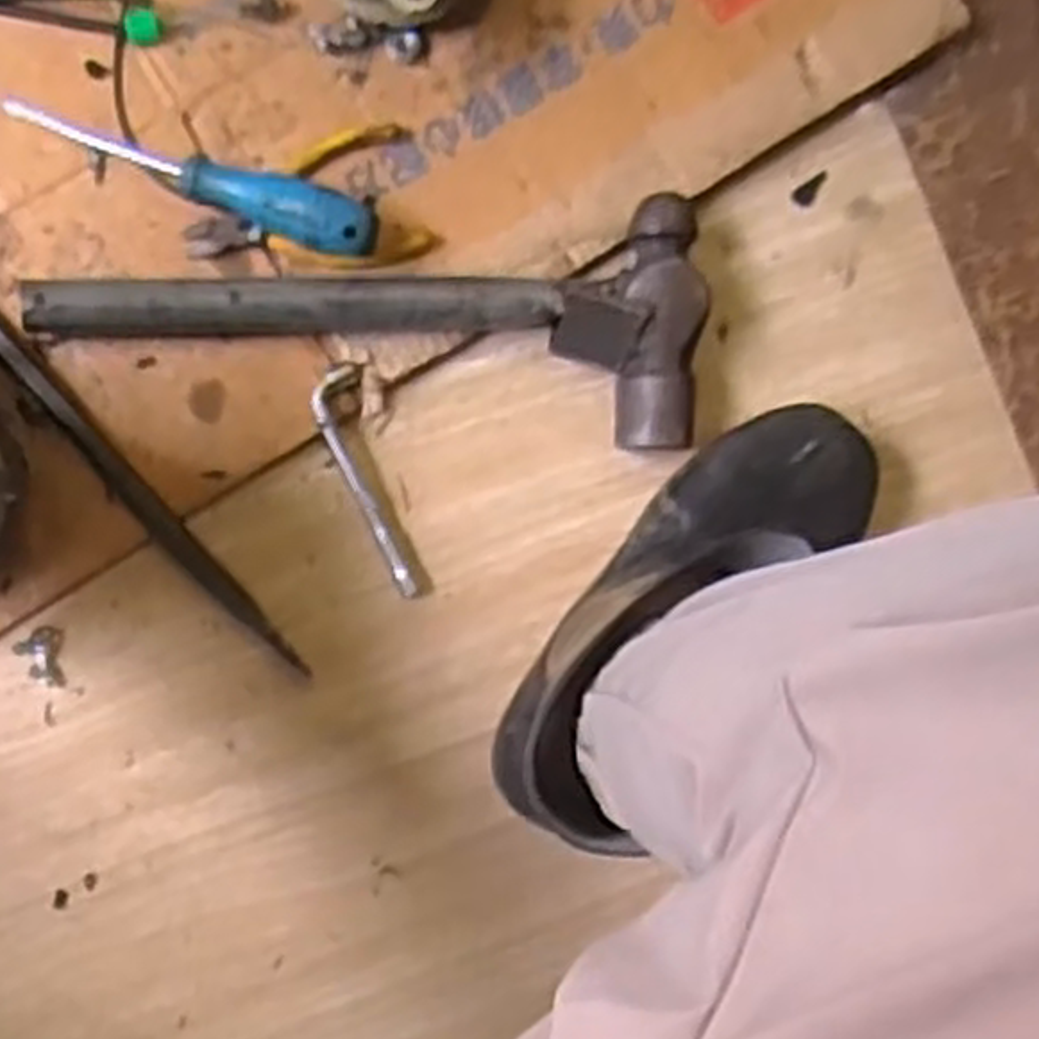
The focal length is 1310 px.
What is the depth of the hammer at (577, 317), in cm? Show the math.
Opposite edges: (25, 321), (708, 321)
Actual span across the line of sight ≈ 33.1 cm
Apparent span = 708 - 25 = 683 px
Depth = focal length × actual span / apparent span = 1310 × 33.1 / 683 = 63.5 cm
